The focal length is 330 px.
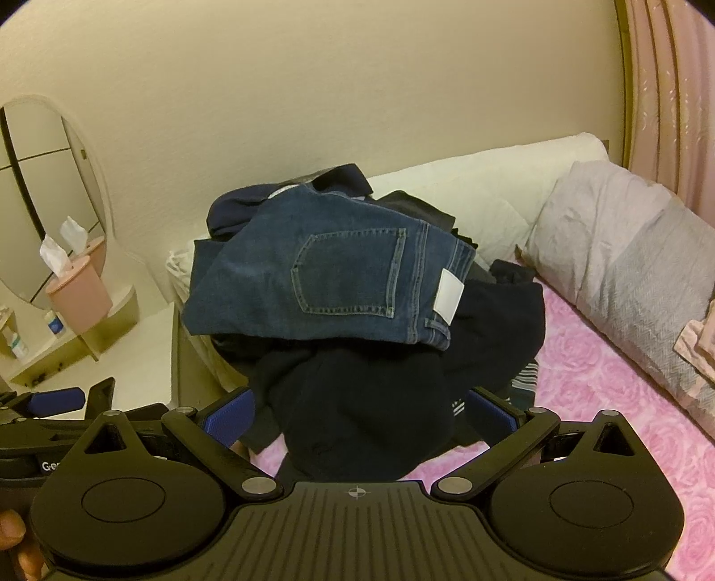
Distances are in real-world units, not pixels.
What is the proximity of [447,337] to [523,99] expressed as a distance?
36.62 inches

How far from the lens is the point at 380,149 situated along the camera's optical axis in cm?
78.4

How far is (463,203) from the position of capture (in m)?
0.77

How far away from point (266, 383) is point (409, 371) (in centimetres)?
27.2

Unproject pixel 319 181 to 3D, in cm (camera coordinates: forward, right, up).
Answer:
(63.9, -7.2, 26.6)

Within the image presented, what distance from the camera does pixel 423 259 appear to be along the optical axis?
19.89 inches

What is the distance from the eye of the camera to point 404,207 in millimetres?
654

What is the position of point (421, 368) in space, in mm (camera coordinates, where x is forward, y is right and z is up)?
(484, 98, -83)

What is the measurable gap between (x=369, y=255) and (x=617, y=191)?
29.50 inches

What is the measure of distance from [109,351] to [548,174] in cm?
133.4

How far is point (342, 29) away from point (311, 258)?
1.933 feet

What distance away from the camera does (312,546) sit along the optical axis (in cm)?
4.3

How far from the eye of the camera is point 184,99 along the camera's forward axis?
0.55 meters

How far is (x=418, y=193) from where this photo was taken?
73.9 centimetres

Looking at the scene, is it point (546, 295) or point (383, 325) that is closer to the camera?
point (383, 325)

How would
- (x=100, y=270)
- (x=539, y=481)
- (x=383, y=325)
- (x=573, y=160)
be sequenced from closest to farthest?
(x=539, y=481) → (x=383, y=325) → (x=100, y=270) → (x=573, y=160)

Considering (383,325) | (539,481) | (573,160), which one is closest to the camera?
(539,481)

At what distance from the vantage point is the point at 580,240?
67.5 cm

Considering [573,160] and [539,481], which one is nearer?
[539,481]

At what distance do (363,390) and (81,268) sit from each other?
2.116 feet

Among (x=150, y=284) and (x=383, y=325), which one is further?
(x=150, y=284)

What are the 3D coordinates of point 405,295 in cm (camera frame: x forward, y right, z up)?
(46.7, 7.1, 2.4)

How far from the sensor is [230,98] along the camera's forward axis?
588 millimetres
